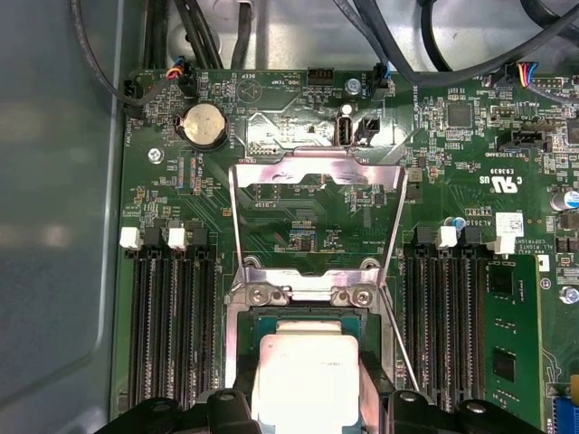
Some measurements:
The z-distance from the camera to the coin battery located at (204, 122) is 167 millimetres.
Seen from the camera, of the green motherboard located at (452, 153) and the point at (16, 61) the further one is the green motherboard located at (452, 153).
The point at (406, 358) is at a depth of 160 millimetres.
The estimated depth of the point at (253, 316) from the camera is 162 millimetres.
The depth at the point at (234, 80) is 175 millimetres.
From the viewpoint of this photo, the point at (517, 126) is 172 millimetres away.
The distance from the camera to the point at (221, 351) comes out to 162 millimetres.
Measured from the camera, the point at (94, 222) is 153 millimetres away.
